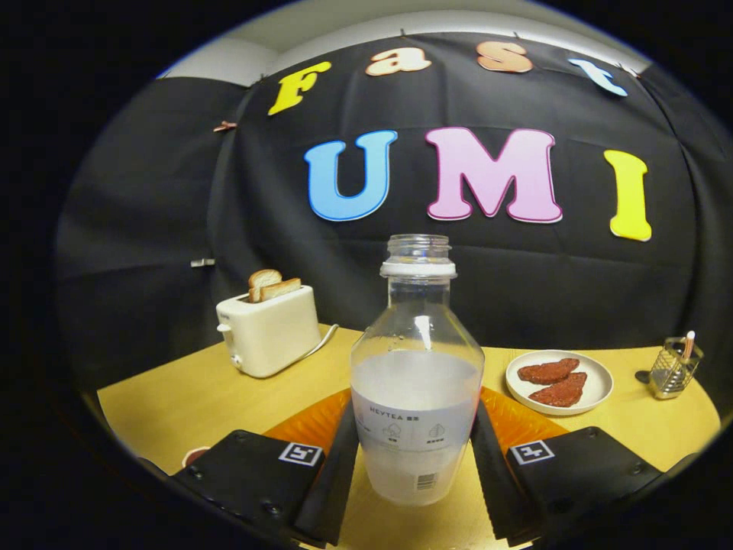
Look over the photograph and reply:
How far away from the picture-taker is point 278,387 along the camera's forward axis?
40.6cm

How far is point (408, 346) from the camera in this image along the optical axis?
3.71 inches

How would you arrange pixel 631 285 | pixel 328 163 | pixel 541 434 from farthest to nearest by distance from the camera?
pixel 328 163 > pixel 631 285 > pixel 541 434

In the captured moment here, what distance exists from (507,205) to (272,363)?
2.170 ft

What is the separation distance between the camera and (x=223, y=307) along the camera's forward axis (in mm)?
429

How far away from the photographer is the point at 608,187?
366mm

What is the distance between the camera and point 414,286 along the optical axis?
10.1 cm

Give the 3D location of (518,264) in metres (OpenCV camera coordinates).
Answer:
(0.359, -0.032, 0.520)

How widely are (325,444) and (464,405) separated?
6.3 cm

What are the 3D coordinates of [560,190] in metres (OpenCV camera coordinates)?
(0.450, -0.248, 0.438)

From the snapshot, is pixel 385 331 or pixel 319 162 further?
pixel 319 162

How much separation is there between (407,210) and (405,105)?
15.65 inches

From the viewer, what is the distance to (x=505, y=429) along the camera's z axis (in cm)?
7.6

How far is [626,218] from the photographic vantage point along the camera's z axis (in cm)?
35.2

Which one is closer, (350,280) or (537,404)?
(537,404)

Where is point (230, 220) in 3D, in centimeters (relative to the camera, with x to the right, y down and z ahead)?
(-62.6, -27.9, 98.5)

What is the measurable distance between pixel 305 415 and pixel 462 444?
0.267ft

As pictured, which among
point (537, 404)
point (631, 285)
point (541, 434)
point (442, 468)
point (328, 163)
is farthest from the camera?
point (328, 163)

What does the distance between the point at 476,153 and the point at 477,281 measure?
14.97 inches

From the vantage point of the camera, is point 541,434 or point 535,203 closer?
point 541,434

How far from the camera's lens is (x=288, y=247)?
0.850 metres

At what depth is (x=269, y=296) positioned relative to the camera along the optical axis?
1.585 feet

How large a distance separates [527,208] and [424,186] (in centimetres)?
27.2
